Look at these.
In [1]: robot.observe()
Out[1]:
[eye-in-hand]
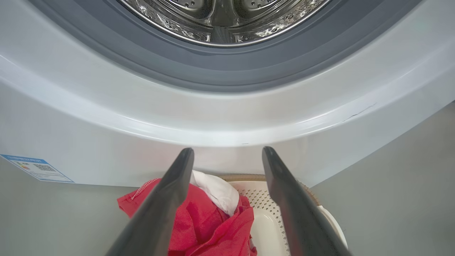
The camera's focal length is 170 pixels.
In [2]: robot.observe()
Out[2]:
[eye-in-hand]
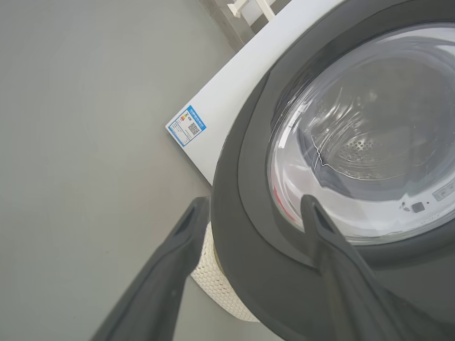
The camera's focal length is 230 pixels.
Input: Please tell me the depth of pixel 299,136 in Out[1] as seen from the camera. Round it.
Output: Approximately 22 centimeters
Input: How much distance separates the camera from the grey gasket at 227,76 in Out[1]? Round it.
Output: Approximately 17 centimeters
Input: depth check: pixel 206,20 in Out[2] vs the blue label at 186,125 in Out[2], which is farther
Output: Pixel 206,20 in Out[2]
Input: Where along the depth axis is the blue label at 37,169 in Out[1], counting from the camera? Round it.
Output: Approximately 29 centimeters
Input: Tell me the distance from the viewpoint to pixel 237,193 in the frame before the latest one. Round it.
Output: Approximately 28 centimeters
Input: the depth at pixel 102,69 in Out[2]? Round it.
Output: Approximately 61 centimeters
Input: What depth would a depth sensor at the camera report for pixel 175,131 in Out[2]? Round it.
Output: Approximately 64 centimeters
